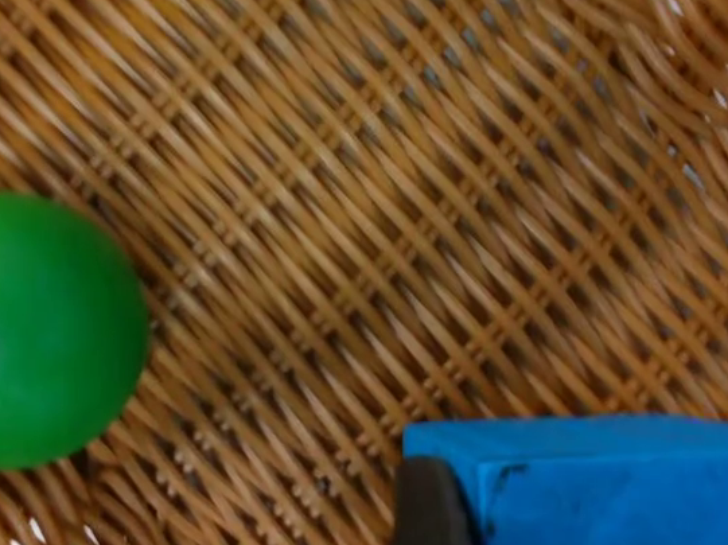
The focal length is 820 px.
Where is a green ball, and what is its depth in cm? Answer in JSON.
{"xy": [11, 331], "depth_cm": 12.1}
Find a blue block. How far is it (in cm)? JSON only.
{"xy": [612, 505], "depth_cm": 11.1}
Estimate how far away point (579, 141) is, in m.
0.16
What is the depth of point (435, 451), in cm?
12.6
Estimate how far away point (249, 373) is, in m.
0.16
